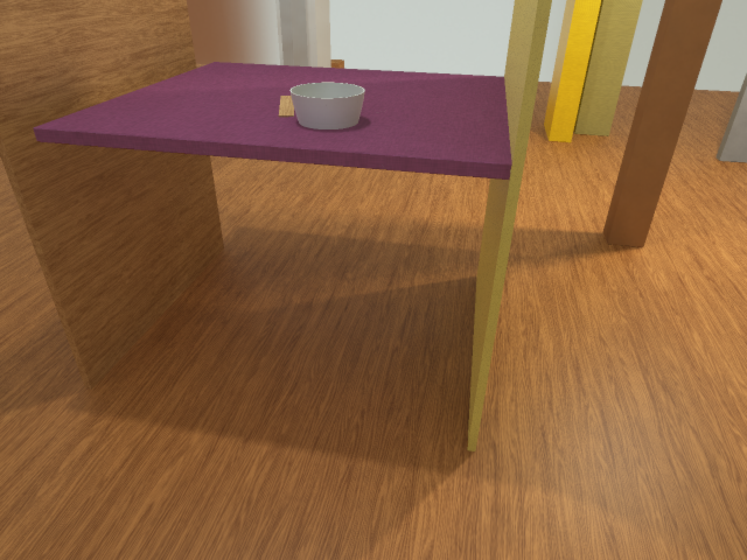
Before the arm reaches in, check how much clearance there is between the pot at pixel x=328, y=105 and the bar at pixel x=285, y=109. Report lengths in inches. roughly 0.8 inches
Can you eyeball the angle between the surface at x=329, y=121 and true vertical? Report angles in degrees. roughly 15°
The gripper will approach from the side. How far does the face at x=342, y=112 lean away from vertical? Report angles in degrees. roughly 13°
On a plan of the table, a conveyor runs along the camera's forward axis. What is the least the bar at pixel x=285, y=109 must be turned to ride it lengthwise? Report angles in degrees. roughly 8°
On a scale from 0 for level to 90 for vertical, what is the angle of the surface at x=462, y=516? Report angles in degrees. roughly 0°
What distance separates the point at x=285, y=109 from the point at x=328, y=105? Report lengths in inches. roughly 8.1 inches
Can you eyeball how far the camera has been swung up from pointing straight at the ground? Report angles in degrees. roughly 58°
